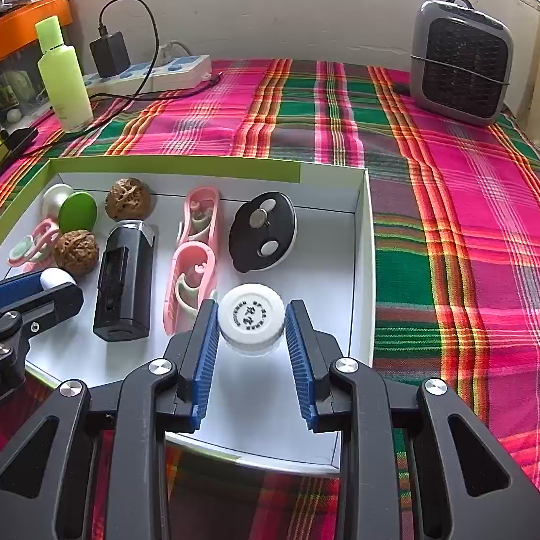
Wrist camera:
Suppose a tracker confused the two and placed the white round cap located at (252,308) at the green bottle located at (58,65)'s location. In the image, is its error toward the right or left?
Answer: Left.
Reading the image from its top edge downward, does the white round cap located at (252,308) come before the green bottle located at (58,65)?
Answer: No.
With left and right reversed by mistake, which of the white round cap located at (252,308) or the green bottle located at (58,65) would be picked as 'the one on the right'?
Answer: The green bottle.
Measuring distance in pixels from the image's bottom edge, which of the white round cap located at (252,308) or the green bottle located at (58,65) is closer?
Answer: The white round cap.
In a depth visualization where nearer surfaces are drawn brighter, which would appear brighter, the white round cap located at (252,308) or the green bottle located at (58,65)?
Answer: The white round cap.
